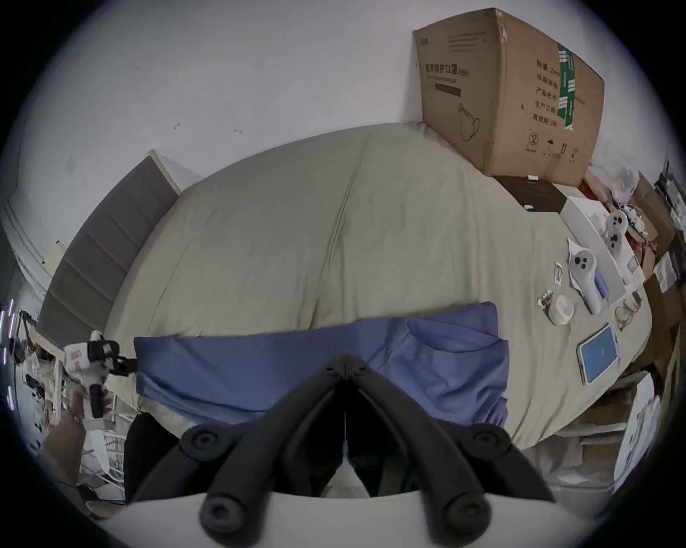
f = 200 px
What's the depth of point (x=379, y=209) in this frame in centimetres? Round it. Don't use digits.
Forty-one centimetres
Which sits further from the lens, point (x=316, y=407) or point (x=519, y=303)?
Point (x=519, y=303)
Guess how far point (x=238, y=108) is from the lens. Answer in centimetres. Round it. Don't use digits.
Sixty-eight centimetres
How far off is point (x=418, y=186) from whoever took this picture in centimetres? Round it. Don't use digits.
Forty-four centimetres
What distance is point (x=379, y=253) from the camera at in centimetres? Round it. Don't use digits.
Thirty-five centimetres
How far is point (x=418, y=186) to point (x=384, y=405) in centimetres? Round it. Don't use digits.
Forty-nine centimetres
In this picture, how far from the camera is point (x=384, y=405) in centimetres? Round it. Don't use digits.
Six centimetres
